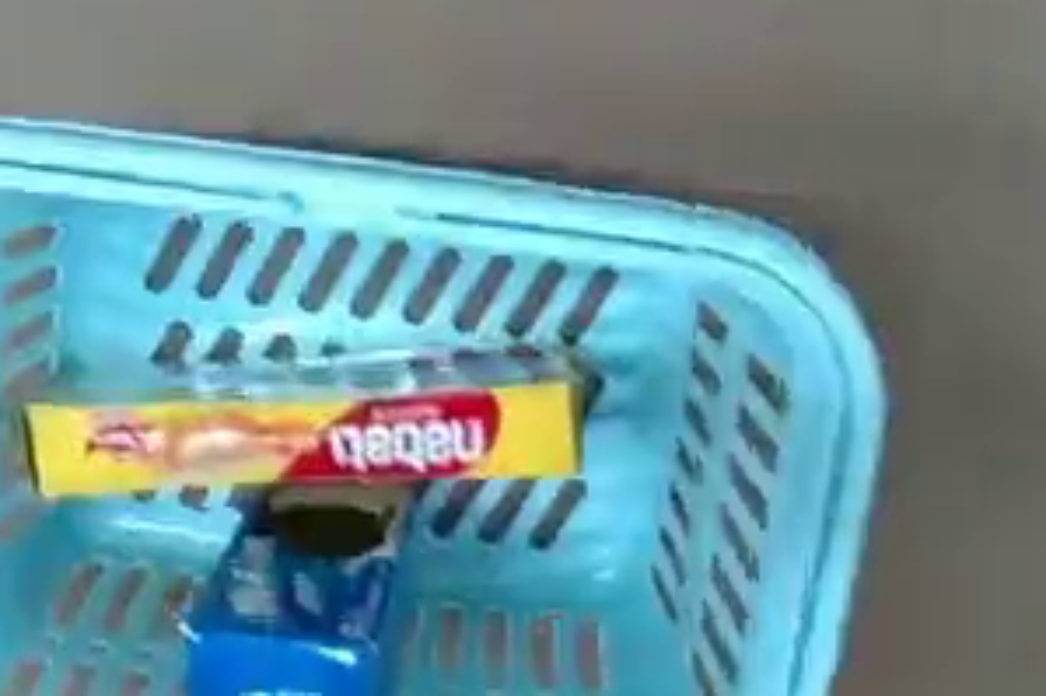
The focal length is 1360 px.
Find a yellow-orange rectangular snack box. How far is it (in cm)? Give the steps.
Location: (484, 414)
Endpoints: (30, 432), (579, 410)
Apparent span = √((579 - 30)² + (432 - 410)²) = 549 px
True span ≈ 19.7 cm
Depth = focal length · true span / apparent span = 1360 · 19.7 / 549 = 48.8 cm
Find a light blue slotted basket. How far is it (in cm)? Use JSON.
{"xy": [631, 624], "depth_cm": 56.9}
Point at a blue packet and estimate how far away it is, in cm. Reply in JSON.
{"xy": [299, 613], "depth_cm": 43.5}
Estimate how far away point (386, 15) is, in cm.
54.6
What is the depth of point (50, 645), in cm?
51.7
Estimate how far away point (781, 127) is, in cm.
55.2
